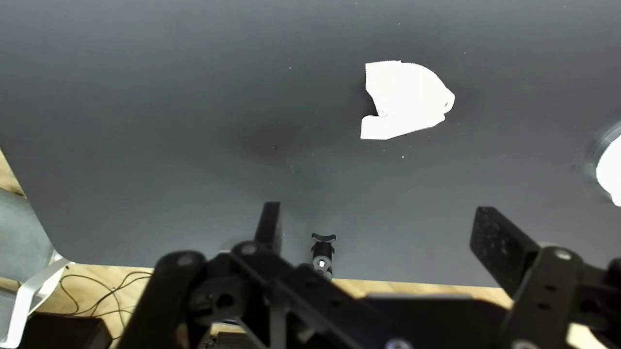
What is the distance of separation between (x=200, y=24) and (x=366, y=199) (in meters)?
0.42

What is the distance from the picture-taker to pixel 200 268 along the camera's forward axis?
0.344ft

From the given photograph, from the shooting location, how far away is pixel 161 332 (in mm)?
81

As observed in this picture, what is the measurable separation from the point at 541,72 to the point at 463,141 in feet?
0.49

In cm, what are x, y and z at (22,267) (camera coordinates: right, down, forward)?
(-104.7, 33.1, 128.6)

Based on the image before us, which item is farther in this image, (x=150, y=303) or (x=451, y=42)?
(x=451, y=42)

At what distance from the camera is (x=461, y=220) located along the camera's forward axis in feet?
2.31

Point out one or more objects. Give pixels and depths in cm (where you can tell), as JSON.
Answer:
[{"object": "cloth", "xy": [406, 97], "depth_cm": 56.6}, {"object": "stand", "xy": [612, 169]}]

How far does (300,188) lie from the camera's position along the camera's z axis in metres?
0.69

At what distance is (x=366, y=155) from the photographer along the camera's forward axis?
2.099 ft

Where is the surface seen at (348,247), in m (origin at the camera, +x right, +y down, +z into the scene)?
(0.077, 0.153, 0.765)

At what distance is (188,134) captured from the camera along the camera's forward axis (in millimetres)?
644

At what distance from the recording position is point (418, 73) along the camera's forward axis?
551 mm

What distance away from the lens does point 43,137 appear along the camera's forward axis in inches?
26.38

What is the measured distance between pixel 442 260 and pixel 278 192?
383mm

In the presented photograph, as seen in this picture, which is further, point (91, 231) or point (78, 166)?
point (91, 231)

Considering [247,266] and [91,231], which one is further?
[91,231]

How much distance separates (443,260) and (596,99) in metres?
0.40
